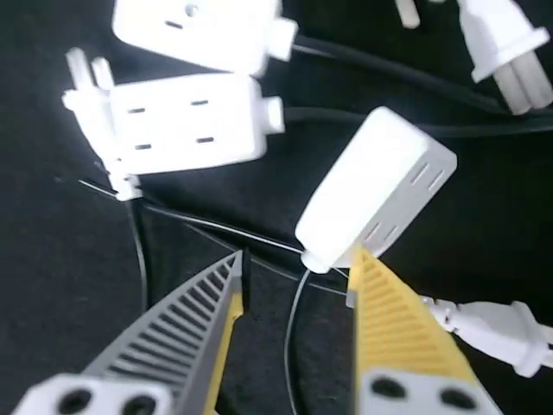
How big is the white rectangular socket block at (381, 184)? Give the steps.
Actual size ~ 5.0 cm
Opposite edges: (320, 272), (420, 130)
Size in pixels = sqrt((420 - 320)**2 + (272 - 130)**2) = 174 px
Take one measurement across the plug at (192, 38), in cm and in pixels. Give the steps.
Actual size ~ 5.7 cm
Opposite edges: (119, 38), (293, 38)
Size in pixels = 293 - 119 = 174 px
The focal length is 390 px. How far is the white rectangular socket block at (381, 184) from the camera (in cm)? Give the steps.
Depth = focal length * actual size / size in pixels = 390 * 5.0 / 174 = 11.2 cm
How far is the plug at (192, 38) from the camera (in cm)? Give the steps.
Depth = focal length * actual size / size in pixels = 390 * 5.7 / 174 = 12.8 cm
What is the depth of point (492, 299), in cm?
14.1
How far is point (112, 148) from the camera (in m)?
0.137
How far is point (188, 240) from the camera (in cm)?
15.7
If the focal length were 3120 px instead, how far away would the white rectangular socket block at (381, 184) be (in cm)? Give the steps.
Depth = focal length * actual size / size in pixels = 3120 * 5.0 / 174 = 89.7 cm
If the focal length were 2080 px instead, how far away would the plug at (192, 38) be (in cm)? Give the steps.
Depth = focal length * actual size / size in pixels = 2080 * 5.7 / 174 = 68.1 cm
